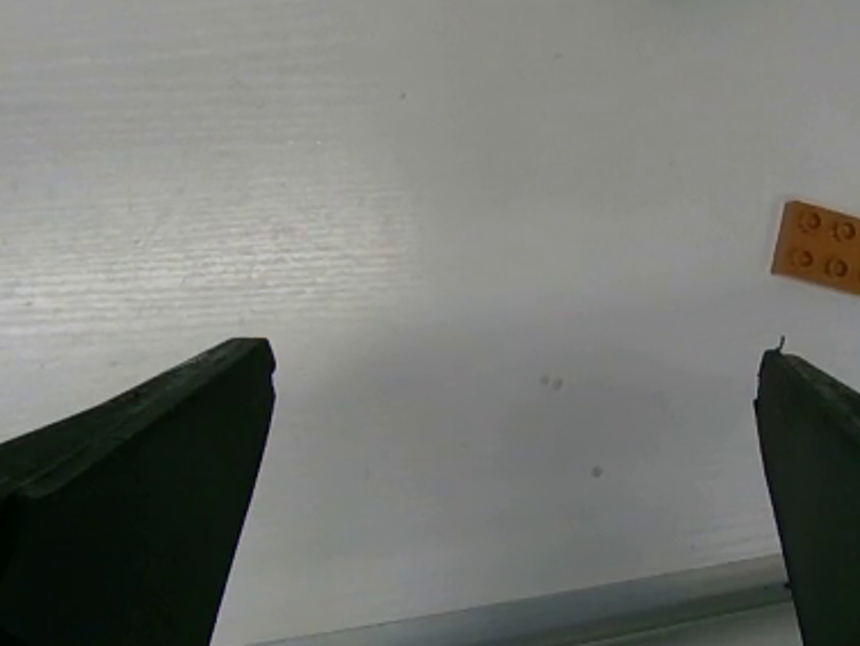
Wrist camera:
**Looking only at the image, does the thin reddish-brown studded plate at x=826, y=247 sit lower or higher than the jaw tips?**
higher

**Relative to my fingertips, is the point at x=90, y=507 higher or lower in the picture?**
lower

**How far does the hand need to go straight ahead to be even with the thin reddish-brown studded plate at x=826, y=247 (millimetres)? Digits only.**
163

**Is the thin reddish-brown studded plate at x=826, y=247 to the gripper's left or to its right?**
right

